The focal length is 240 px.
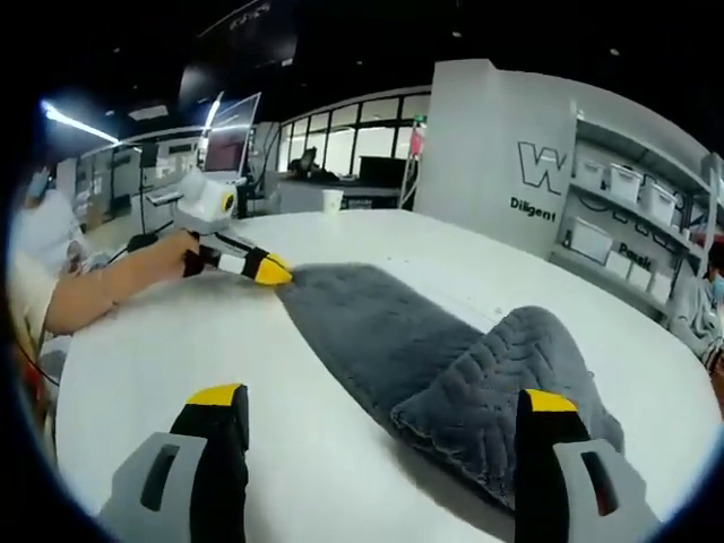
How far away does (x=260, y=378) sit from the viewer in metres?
0.180

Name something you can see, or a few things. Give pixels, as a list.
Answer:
- thick roll [498,390]

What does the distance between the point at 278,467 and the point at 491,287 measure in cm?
44.1

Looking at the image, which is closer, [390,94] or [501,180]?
[501,180]

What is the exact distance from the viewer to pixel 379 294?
319 mm

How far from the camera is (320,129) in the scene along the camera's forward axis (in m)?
4.514

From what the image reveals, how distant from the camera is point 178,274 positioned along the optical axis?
0.253 m

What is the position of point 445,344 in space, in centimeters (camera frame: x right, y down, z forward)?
(7.5, 6.5, 23.9)

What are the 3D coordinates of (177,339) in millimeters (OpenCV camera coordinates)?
(-217, 63, 192)

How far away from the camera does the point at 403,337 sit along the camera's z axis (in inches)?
9.65

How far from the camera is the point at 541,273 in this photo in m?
0.586

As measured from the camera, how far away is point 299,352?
0.219 metres

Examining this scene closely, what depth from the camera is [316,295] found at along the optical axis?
0.979ft

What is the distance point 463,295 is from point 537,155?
7.925 ft

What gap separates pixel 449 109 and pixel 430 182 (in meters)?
0.980

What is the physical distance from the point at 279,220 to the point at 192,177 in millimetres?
492

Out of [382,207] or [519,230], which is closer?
[519,230]

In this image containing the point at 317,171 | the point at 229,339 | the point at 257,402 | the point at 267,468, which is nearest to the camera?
the point at 267,468
